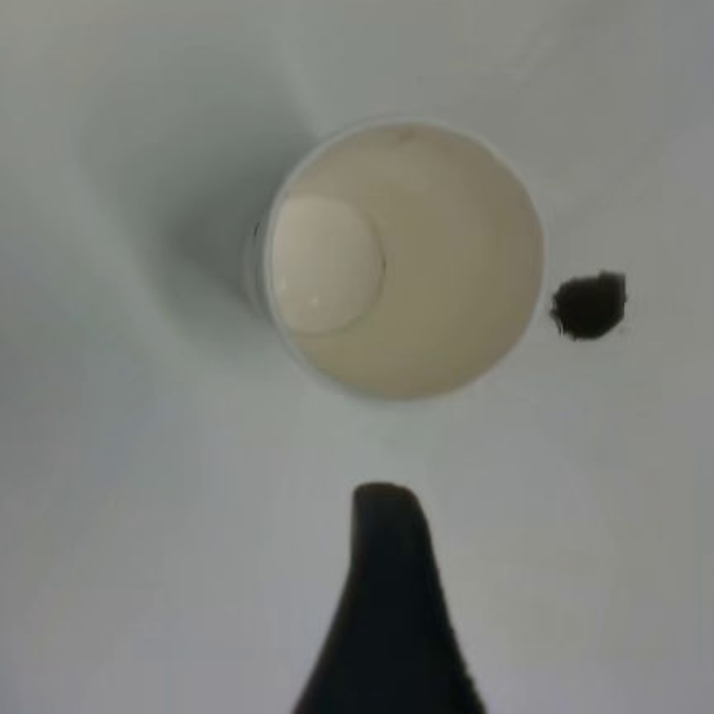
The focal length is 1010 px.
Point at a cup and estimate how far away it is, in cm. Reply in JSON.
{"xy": [404, 258], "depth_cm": 40.1}
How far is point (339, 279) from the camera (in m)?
0.42
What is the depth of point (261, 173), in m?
0.42
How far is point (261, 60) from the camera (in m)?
0.42
